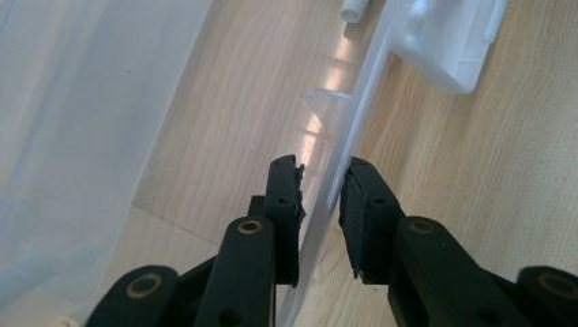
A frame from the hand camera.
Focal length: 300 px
(1) Does the camera see the surface at x=205, y=150 from a shorter distance than the surface at x=544, y=111?
Solution: No
(2) What's the distance from my viewpoint to the surface at x=40, y=209 in inches? Roughly is fine. Leave out the unit.
Solution: 10
(3) Which is further into the scene, the surface at x=528, y=241 or the surface at x=372, y=252?
Solution: surface at x=528, y=241
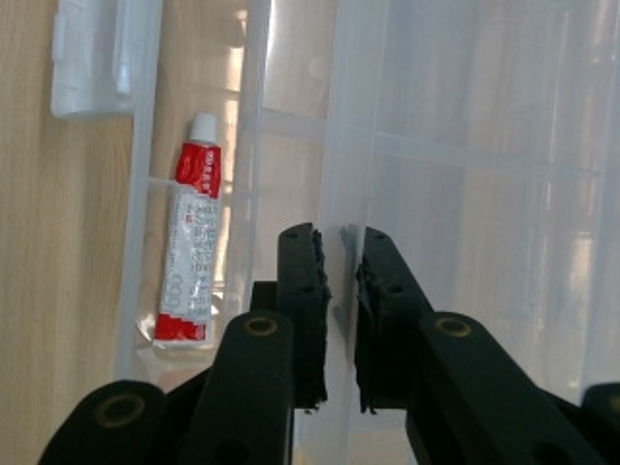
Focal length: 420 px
(4) Does the camera see the surface at x=70, y=371 from a shorter distance than the surface at x=372, y=262?
Solution: No
(5) What's the distance from my viewpoint to the surface at x=82, y=231 in inches? Roughly is fine. Leave out the unit.
Solution: 9
(6) Which is further into the scene, the surface at x=45, y=254 or the surface at x=440, y=345?
Solution: surface at x=45, y=254
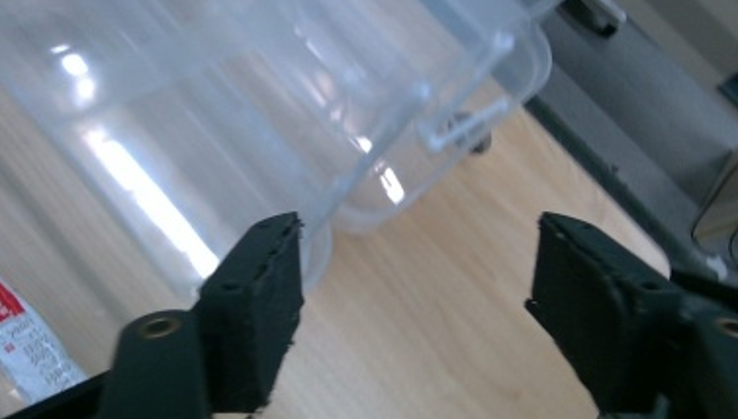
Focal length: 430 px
(7) Does the camera see the surface at x=584, y=349 from a shorter distance than the surface at x=511, y=353?
Solution: Yes
(8) What's the distance from my viewpoint to the surface at x=613, y=106 in inches? Roughly is fine. Leave out the unit.
Solution: 64
(9) Which is further into the scene, the surface at x=414, y=341 or the surface at x=691, y=247?
Solution: surface at x=691, y=247
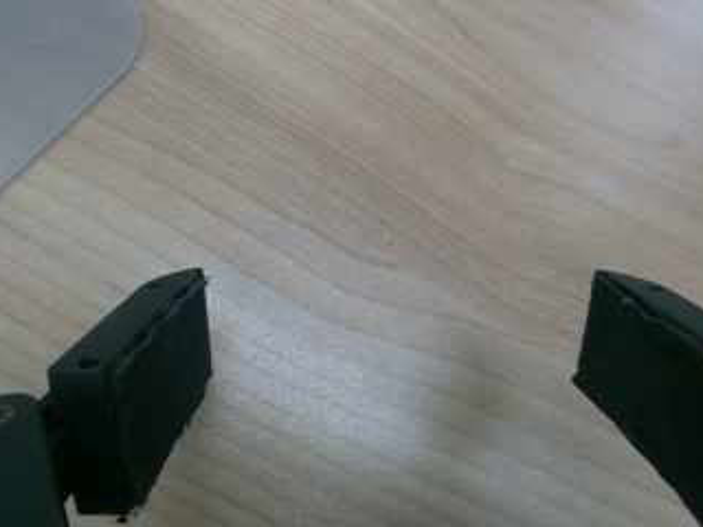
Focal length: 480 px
(10) Does the camera see the surface at x=183, y=310 from a shorter distance than the surface at x=29, y=73?
Solution: Yes
(11) What's the distance from my viewpoint to the surface at x=488, y=457 in inches? Roughly is fine. Leave out the unit.
Solution: 4
